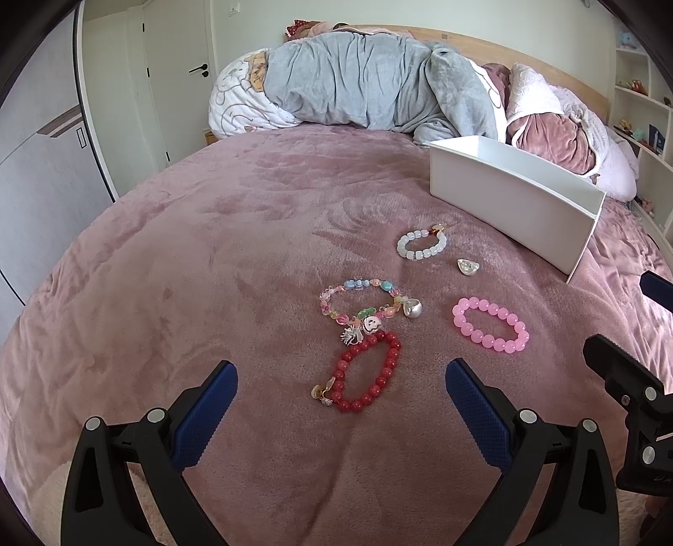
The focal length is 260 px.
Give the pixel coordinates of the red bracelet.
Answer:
(365, 372)

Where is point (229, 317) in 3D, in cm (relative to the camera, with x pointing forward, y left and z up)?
(25.3, 11.6, -2.9)

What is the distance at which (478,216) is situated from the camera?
352 mm

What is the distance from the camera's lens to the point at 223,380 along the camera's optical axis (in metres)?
0.093

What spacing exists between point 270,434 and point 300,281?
0.549 feet

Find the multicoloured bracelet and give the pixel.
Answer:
(358, 303)

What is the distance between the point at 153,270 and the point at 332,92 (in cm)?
78.6

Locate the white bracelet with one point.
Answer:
(422,245)

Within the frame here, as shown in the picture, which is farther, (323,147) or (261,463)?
(323,147)

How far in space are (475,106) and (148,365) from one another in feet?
2.865

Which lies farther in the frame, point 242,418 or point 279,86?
point 279,86

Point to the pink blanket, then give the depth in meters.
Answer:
[177,261], 0.317 meters

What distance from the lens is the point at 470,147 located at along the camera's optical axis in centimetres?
40.6

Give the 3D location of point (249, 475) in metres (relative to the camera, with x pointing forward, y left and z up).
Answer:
(0.152, 0.069, -0.143)

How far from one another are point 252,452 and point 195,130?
234.0 cm

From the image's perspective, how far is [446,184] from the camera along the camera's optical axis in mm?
376

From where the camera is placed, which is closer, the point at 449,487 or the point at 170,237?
the point at 449,487

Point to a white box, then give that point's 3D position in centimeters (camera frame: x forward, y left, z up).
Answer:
(513,202), at (27.8, -23.7, 11.9)

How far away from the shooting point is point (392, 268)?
0.298 m

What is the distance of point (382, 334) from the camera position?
23.4cm

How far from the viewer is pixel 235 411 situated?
188mm

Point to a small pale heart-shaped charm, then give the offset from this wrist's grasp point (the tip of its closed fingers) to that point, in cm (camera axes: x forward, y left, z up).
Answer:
(468, 266), offset (14.6, -15.2, 6.3)

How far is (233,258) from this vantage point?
32.0 centimetres
